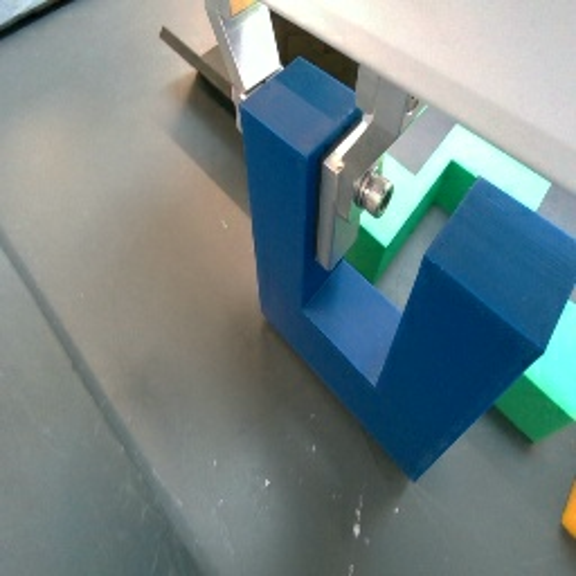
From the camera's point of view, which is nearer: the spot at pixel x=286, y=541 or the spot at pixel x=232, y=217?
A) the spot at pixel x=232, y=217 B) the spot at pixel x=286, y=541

B)

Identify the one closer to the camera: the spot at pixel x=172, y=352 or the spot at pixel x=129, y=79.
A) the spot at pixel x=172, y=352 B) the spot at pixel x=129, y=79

A)

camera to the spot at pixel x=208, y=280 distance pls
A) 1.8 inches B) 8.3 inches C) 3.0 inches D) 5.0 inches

B)

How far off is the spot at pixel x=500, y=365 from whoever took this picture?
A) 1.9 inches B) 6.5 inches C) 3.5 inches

C)

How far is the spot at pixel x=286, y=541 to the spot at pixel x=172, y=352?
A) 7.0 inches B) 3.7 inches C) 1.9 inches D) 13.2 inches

B)

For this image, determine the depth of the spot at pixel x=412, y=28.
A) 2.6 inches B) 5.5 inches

A)

